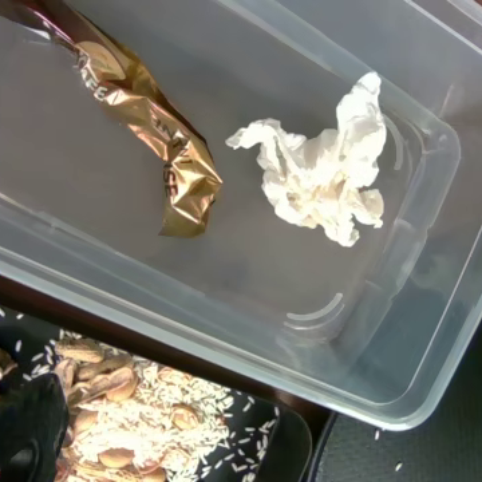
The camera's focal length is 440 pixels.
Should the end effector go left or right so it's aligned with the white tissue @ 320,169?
right

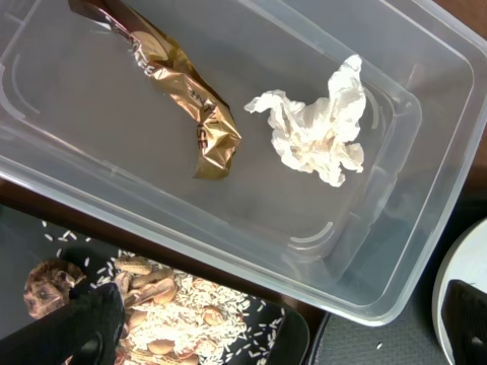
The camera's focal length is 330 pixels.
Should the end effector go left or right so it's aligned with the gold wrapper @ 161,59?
left

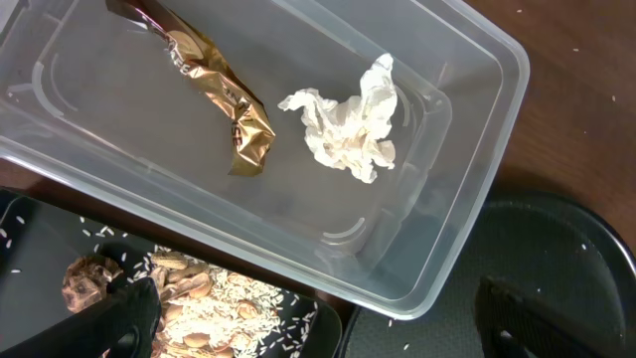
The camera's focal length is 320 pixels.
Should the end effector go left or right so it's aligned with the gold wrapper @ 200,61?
left

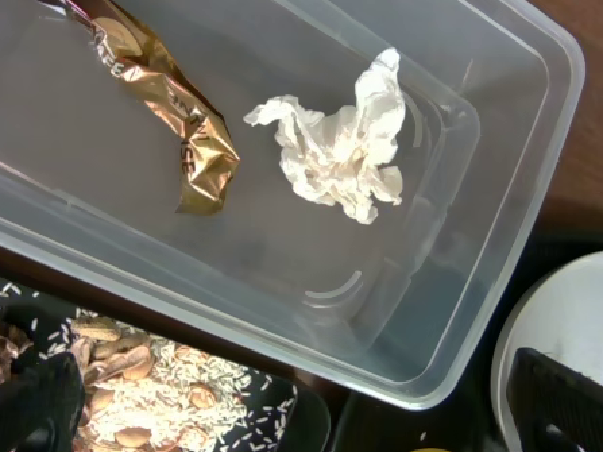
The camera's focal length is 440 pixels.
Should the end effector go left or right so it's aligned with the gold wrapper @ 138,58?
left

